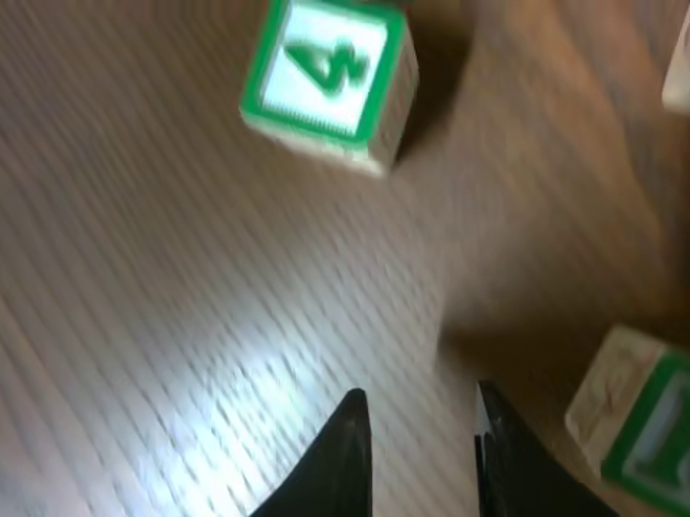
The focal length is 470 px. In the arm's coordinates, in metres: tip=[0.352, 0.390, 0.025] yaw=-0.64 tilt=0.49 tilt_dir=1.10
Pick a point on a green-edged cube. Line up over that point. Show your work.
Green-edged cube: pixel (687, 435)
Where the gripper would land: (419, 391)
Gap right in the picture: about 0.054 m
Gap up in the picture: about -0.001 m
Picture right, in the arm's axes = (cos(yaw), sin(yaw)) = (cos(-0.64), sin(-0.64)) = (0.802, -0.597)
Picture up, in the arm's axes = (-sin(yaw), cos(yaw)) = (0.597, 0.802)
Move = gap right * picture right + gap up * picture up = 0.054 * (0.802, -0.597) + (-0.001) * (0.597, 0.802) = (0.043, -0.033) m
Target = tip + move = (0.352, 0.390) + (0.043, -0.033) = (0.395, 0.357) m
Length of the move = sqrt(0.043^2 + (-0.033)^2) = 0.054 m
Lined up to begin with (within 0.02 m)? 0.054 >= 0.02, so no
